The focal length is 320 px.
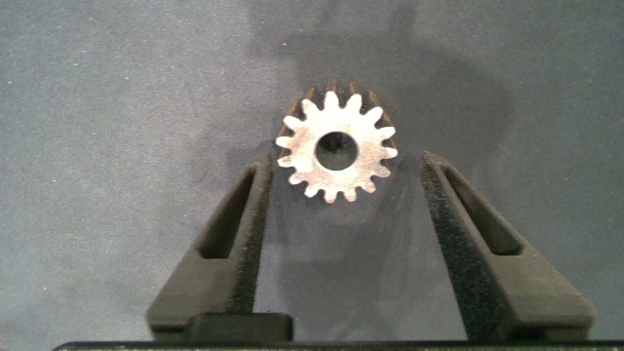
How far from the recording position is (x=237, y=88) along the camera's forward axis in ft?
0.420

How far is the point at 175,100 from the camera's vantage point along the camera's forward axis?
0.433ft

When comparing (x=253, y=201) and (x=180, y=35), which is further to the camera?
(x=180, y=35)

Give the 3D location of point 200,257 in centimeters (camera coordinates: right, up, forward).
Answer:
(-2.8, -2.0, 7.7)

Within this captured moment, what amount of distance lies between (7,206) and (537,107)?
9.97 inches

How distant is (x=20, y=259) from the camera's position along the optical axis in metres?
0.179

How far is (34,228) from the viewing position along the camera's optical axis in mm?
168

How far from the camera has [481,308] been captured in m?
0.078

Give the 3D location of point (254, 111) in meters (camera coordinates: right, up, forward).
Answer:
(-0.026, 0.027, 0.132)

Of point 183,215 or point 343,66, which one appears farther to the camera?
point 183,215

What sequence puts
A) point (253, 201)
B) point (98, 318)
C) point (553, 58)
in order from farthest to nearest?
1. point (98, 318)
2. point (553, 58)
3. point (253, 201)

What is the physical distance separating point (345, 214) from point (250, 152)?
0.054 meters

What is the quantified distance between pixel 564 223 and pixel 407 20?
0.121 meters

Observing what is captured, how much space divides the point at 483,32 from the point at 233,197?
0.346 ft

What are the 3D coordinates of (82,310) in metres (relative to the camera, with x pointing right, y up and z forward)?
(-0.146, -0.084, 0.196)

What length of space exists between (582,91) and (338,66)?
0.311ft

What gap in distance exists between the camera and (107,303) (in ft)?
0.630

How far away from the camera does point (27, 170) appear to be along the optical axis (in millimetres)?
151

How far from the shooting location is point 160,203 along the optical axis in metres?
0.156

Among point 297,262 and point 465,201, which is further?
point 297,262

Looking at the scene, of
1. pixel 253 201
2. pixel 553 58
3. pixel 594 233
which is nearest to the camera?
pixel 253 201

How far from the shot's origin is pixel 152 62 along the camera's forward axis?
0.125 metres

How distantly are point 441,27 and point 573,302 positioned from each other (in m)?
0.094
